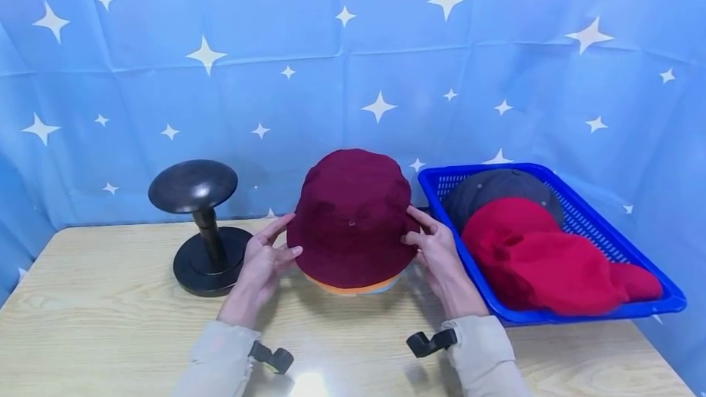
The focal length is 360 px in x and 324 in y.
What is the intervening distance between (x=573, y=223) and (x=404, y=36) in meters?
0.459

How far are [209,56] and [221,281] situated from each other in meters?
0.409

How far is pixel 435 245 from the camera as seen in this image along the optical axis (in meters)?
0.508

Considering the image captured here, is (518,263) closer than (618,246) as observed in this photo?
Yes

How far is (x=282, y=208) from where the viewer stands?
72.9 cm

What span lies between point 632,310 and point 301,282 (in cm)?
44.8

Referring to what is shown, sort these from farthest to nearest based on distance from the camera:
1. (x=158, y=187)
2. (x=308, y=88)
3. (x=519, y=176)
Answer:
1. (x=519, y=176)
2. (x=308, y=88)
3. (x=158, y=187)

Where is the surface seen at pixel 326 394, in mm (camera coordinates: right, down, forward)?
(-38, 287, 497)

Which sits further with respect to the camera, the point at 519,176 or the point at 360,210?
the point at 519,176

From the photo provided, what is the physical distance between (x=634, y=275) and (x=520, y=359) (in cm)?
19.7

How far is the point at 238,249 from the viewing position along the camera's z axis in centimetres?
65.2

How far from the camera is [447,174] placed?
733mm

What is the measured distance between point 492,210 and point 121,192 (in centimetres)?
67.0

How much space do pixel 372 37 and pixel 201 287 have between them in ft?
1.753

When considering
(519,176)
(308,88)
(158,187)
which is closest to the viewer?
(158,187)

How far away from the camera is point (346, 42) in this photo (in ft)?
1.787

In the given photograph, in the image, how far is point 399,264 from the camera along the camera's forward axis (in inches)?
21.43

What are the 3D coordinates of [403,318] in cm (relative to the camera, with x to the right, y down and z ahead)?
(7.7, 20.8, 59.3)

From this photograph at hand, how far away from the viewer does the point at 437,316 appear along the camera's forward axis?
60.1 cm

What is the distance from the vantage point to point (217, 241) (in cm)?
60.0

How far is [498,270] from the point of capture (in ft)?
1.723

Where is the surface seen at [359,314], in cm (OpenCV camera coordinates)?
(0.8, 20.2, 58.6)

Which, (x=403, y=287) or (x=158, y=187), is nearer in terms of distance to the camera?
(x=158, y=187)
